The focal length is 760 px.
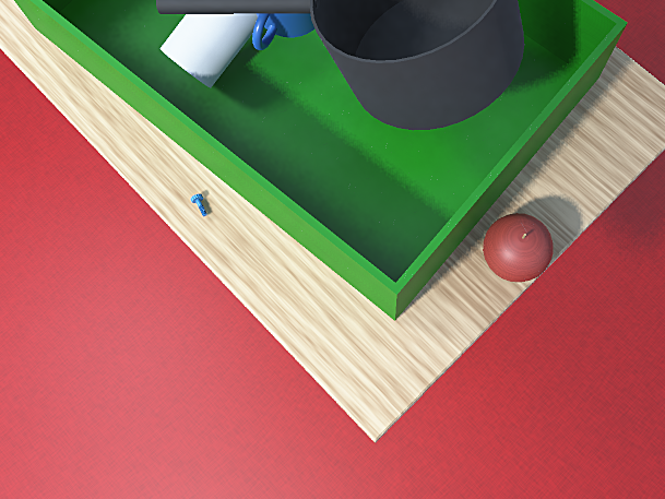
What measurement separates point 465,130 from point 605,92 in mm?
183

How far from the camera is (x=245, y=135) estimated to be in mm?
934

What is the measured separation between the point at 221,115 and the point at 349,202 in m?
0.197

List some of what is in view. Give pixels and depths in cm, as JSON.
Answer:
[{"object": "pot", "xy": [401, 28], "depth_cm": 85.4}, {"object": "mug", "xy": [209, 39], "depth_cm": 87.9}]

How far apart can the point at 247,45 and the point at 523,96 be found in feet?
1.160

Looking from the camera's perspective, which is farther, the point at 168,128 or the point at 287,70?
the point at 287,70

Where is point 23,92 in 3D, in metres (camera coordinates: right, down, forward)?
(-0.814, -0.415, 2.054)

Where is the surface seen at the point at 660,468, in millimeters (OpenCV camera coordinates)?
(728, 489, 1666)

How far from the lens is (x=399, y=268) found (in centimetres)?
87.1

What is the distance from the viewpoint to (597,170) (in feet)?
2.936

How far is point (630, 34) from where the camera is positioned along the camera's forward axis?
199.9 cm

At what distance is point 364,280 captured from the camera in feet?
2.611

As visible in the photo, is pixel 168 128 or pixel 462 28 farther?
pixel 168 128

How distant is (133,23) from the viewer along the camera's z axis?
992 millimetres

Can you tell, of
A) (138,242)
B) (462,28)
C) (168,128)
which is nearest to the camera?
(462,28)

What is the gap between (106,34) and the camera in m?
0.989

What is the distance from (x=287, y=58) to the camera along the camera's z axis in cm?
96.3

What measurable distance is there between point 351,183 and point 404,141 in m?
0.085
